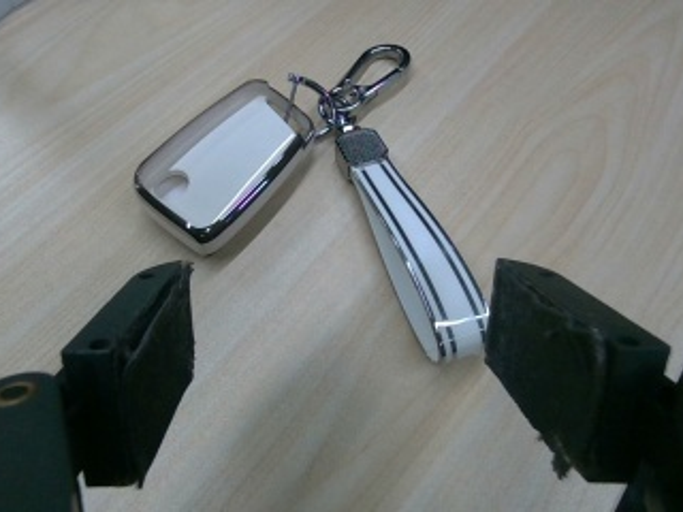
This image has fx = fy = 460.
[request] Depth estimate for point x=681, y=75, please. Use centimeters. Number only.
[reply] 20.5
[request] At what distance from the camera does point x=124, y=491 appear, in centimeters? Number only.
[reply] 12.2
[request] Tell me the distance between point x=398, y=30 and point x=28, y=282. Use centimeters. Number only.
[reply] 18.3
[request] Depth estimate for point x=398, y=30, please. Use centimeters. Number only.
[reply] 21.2
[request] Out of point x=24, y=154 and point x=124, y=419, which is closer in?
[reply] point x=124, y=419
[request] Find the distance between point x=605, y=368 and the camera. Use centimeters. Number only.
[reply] 6.8
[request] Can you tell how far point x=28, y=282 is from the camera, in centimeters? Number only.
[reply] 14.8
